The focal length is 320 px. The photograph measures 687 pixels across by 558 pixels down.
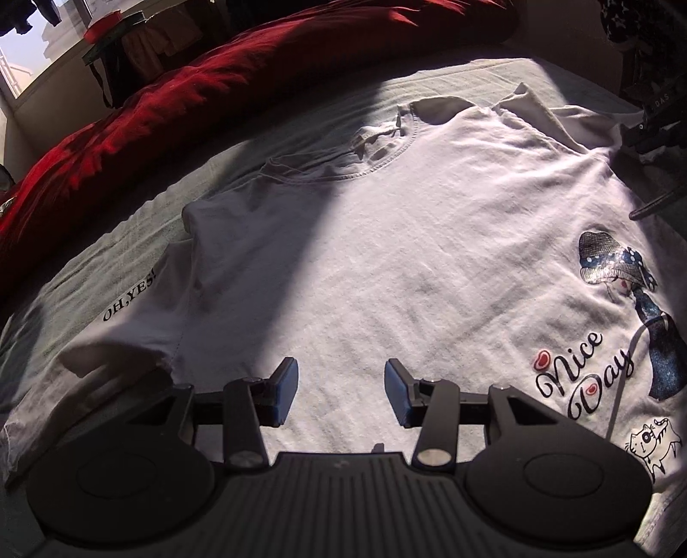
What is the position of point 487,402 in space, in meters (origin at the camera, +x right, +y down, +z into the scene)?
(0.045, 0.035, 0.087)

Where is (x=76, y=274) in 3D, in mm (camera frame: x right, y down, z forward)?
(-413, -24, 376)

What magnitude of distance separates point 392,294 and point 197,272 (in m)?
0.169

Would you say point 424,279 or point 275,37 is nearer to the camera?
point 424,279

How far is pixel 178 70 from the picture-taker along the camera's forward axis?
606 millimetres

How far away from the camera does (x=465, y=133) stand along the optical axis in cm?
30.5

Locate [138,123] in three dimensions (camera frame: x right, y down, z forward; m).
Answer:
(-0.364, -0.300, 0.435)

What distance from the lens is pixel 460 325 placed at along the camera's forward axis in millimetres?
195

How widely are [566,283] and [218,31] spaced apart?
1.794m

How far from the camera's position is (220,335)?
228mm

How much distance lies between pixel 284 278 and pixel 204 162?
0.306 meters

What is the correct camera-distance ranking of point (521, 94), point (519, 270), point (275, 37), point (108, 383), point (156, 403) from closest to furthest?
1. point (156, 403)
2. point (519, 270)
3. point (108, 383)
4. point (521, 94)
5. point (275, 37)

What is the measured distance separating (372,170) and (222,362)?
0.225 meters

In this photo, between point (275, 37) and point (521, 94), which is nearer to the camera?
point (521, 94)

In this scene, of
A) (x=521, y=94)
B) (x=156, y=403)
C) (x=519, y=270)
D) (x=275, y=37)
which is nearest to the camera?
(x=156, y=403)

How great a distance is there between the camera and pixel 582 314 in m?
0.174

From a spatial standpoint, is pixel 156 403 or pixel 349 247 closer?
pixel 156 403

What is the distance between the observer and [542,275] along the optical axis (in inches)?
7.76

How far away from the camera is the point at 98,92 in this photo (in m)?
1.073

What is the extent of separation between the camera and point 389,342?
0.201 m

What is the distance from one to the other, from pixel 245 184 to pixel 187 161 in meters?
0.204

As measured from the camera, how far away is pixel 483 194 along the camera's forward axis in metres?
0.249

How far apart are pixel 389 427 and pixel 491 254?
14.1 cm
